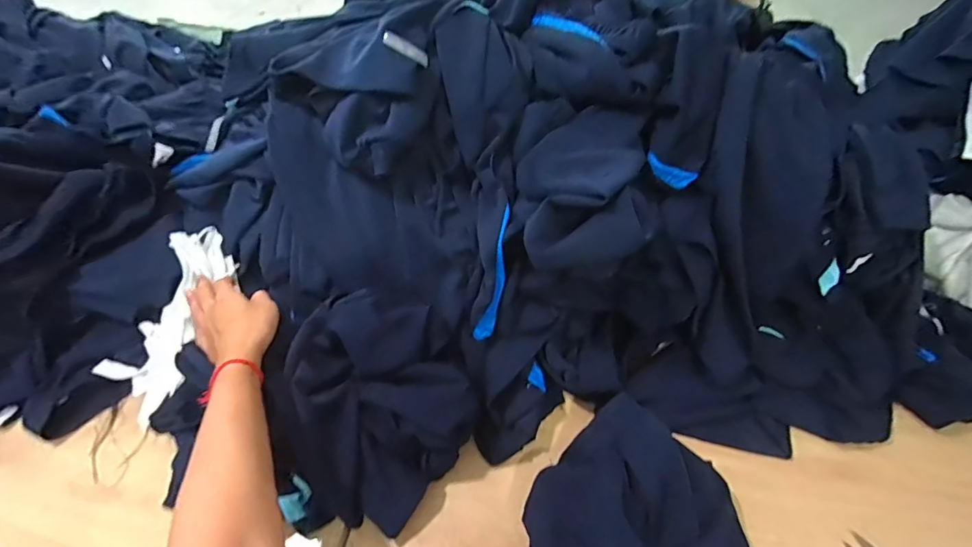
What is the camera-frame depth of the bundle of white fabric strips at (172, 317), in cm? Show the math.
Opposite edges: (222, 235), (131, 394)
Real size parallel to the image plane ≈ 26.9 cm
Size in pixels = √((222 − 131)² + (394 − 235)²) = 183 px
Focal length ≈ 460 px
Depth = focal length × real size / size in pixels = 460 × 26.9 / 183 = 67.6 cm
